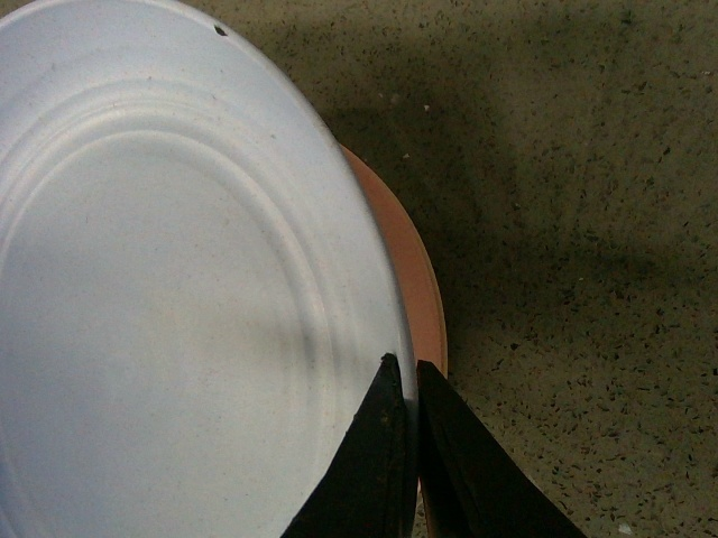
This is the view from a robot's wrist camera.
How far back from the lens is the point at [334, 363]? 12 cm
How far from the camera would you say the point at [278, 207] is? 12 cm
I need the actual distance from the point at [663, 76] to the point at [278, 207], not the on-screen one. 16 cm
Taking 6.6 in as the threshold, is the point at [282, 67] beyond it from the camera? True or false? true
